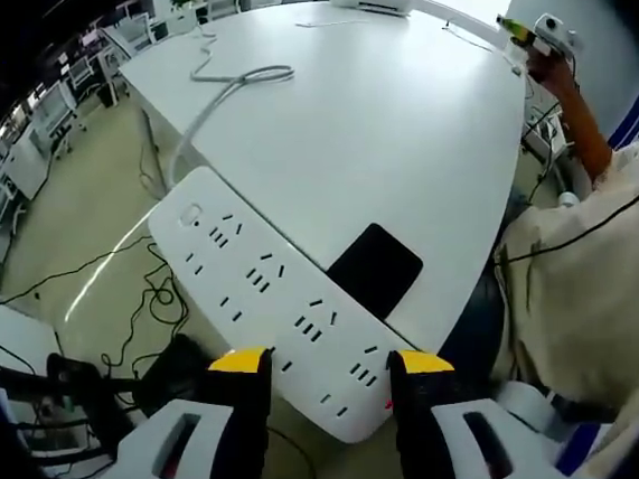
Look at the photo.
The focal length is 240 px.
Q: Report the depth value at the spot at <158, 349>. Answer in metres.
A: I'd estimate 0.753 metres.
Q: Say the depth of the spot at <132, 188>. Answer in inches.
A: Depth: 43.8 inches.
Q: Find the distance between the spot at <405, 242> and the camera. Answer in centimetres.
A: Approximately 16.7 centimetres.
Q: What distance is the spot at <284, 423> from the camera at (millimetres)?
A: Depth: 694 millimetres.
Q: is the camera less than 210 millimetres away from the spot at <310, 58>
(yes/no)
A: no
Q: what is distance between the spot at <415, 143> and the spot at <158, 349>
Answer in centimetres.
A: Just about 111.5 centimetres.
